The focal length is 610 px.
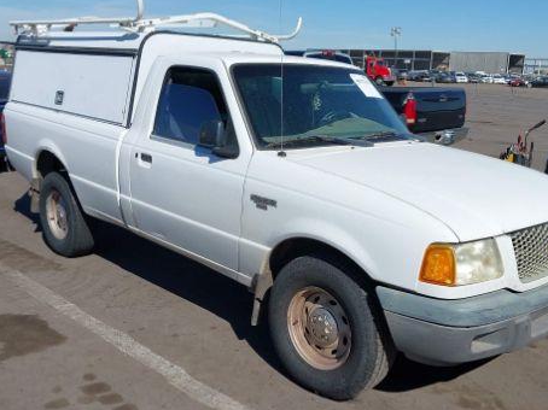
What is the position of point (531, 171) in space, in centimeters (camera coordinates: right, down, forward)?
(171, -22, 400)

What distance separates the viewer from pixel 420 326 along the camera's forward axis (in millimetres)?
2982

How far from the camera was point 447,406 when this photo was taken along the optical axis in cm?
348

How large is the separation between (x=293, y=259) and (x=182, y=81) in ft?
5.44

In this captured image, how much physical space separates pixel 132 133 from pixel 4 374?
191 centimetres

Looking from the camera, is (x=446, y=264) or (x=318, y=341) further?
(x=318, y=341)

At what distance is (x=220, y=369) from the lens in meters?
3.91

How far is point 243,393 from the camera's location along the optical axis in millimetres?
3621

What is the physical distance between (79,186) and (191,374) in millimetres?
2353

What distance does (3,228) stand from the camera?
280 inches

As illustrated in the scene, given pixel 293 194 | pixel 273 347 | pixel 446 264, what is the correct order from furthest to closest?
pixel 273 347 → pixel 293 194 → pixel 446 264

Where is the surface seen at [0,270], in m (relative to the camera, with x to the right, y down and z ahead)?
(-2.47, 0.60, 5.71)

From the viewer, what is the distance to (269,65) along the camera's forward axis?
4.30 metres

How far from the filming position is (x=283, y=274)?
363 cm

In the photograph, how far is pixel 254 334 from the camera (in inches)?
174

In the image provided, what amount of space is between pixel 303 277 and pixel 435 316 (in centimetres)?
83

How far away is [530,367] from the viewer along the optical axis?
3.92 meters

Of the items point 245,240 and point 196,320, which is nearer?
point 245,240

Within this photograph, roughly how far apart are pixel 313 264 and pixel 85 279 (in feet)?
9.16

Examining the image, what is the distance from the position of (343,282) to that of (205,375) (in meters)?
1.17

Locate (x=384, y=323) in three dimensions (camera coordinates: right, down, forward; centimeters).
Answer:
(59, 63, 323)

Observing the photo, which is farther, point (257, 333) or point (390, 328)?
point (257, 333)

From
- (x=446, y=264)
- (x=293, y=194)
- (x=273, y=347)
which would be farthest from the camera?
(x=273, y=347)
